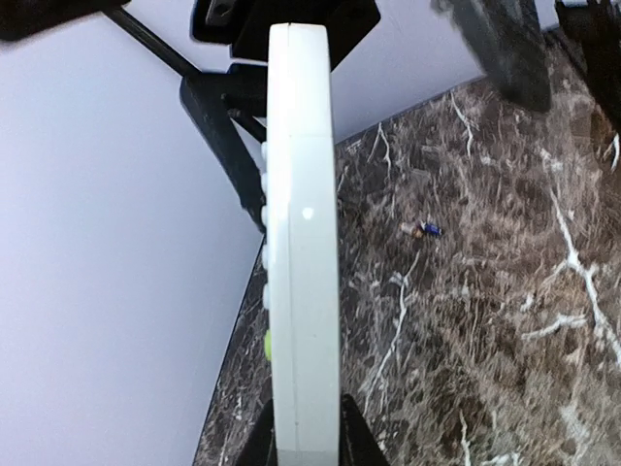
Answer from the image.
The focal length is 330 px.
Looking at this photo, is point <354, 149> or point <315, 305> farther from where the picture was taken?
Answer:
point <354, 149>
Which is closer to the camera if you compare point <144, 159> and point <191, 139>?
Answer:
point <144, 159>
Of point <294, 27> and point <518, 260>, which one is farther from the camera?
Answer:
point <518, 260>
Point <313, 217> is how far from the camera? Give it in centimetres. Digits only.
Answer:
6.3
